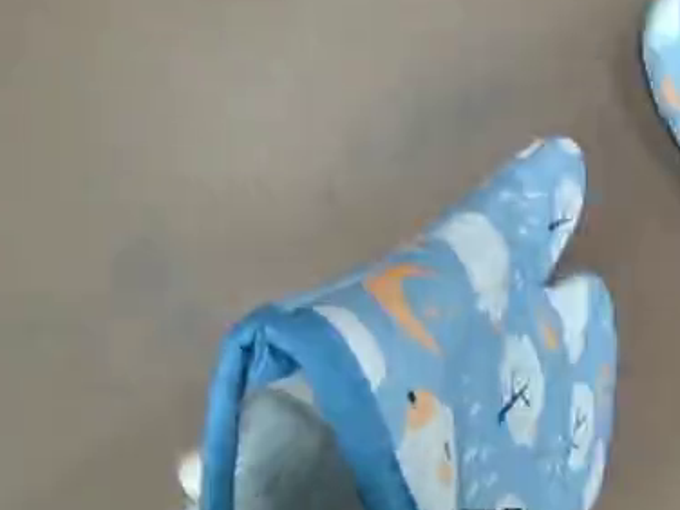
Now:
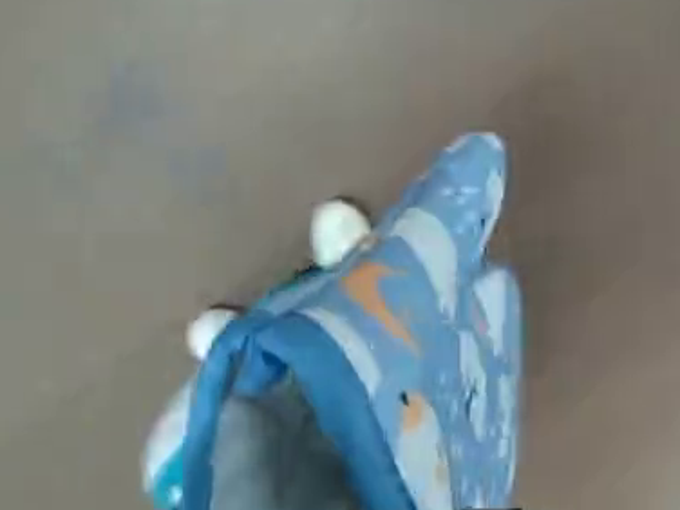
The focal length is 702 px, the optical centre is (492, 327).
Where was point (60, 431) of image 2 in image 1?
out of view
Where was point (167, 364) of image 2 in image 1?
[156, 500]
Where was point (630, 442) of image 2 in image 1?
out of view
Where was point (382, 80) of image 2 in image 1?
[354, 245]
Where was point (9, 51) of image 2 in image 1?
[35, 231]
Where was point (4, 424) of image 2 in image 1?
out of view
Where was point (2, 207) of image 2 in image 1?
[16, 360]
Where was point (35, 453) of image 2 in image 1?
out of view
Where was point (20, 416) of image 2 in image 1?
out of view
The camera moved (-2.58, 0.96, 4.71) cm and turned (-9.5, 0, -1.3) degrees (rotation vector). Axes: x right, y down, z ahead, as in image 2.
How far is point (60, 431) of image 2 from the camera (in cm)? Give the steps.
Same point in image 1: out of view, so can't triangulate
Depth ≈ 46.3 cm
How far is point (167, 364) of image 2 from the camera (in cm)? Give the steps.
Same point in image 1: (156, 500)
Lens distortion: small
Corrected for the turn = (156, 500) rotated by (9.5, 0, 1.3) degrees = (162, 373)
Shift in y = 373 − 364 = 9 px, too small to triangulate
Depth ≈ 45.1 cm
